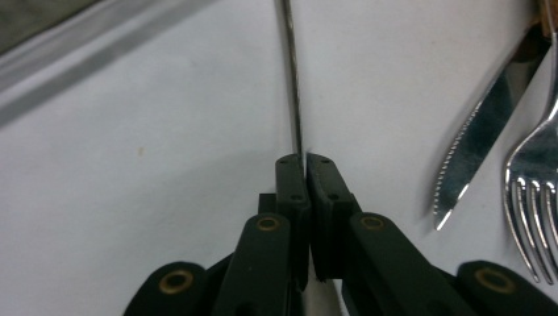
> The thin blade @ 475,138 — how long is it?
9.8 cm
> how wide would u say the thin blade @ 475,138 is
1.5 cm
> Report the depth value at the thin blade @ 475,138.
12.7 cm
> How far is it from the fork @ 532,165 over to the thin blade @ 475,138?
2.7 cm
